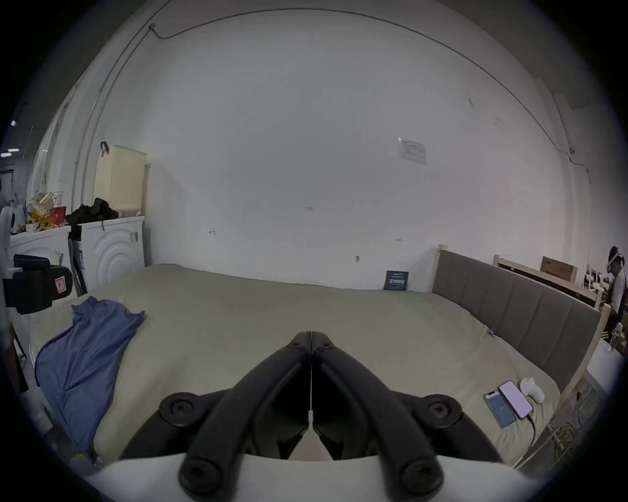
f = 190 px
Q: distance camera the spot at pixel 424,194
I need it in centimetres.
A: It's roughly 110.8 centimeters from the lens.
Q: distance camera the spot at pixel 420,308
I need it in centimetres.
A: It's roughly 86.5 centimeters from the lens.
Q: distance camera the spot at pixel 327,128
I need it in centimetres.
A: It's roughly 102.4 centimeters from the lens.
Q: distance camera the spot at pixel 373,252
I need it in centimetres.
A: It's roughly 117.4 centimeters from the lens.
Q: distance camera the spot at pixel 371,107
I need it in centimetres.
A: It's roughly 99.0 centimeters from the lens.
